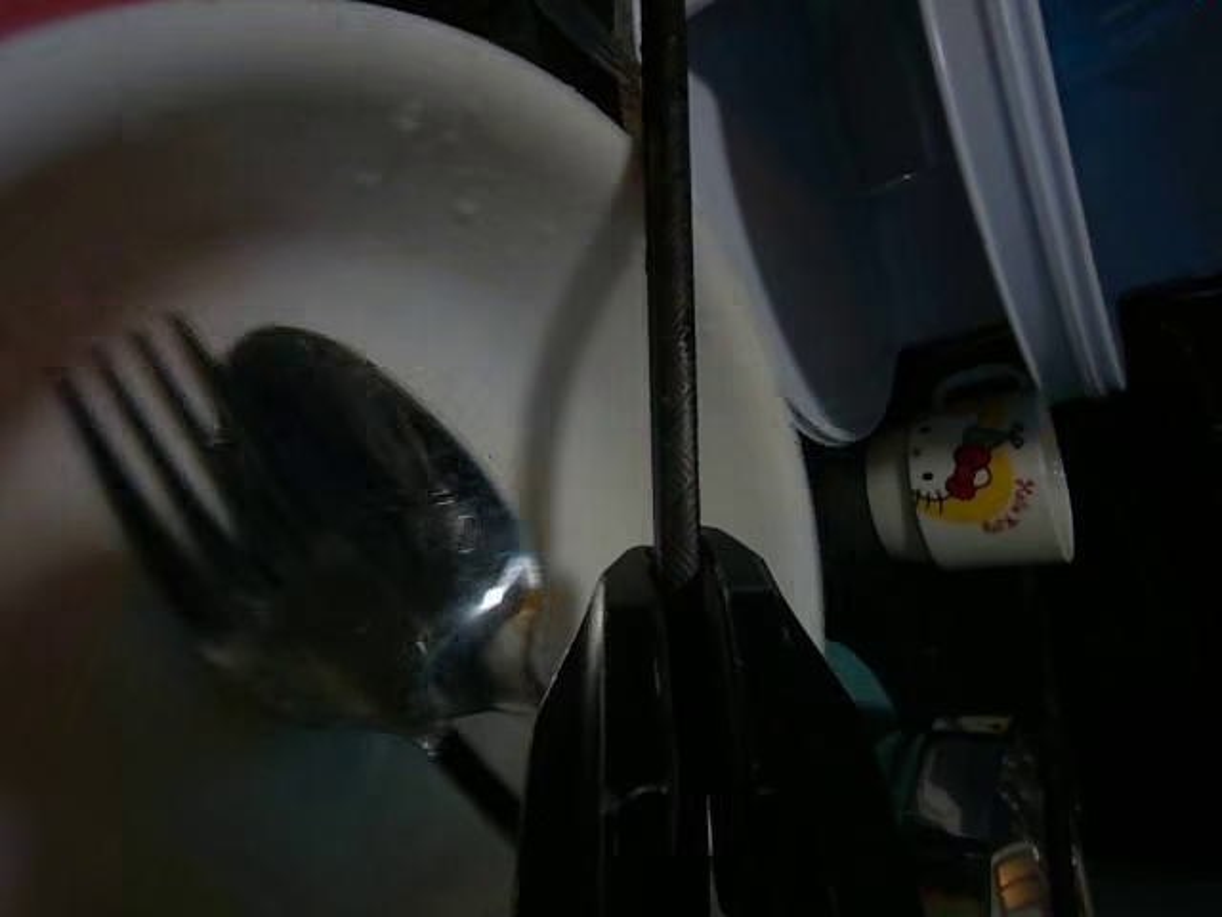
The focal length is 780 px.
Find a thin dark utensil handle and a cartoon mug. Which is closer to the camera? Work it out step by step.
Thin dark utensil handle: pixel (663, 144), depth: about 10.3 cm
Cartoon mug: pixel (965, 486), depth: about 35.5 cm
Comparison: 10.3 < 35.5
Closer to the camera: thin dark utensil handle
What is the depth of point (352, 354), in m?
0.129
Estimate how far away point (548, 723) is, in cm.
7.5
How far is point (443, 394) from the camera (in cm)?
14.2
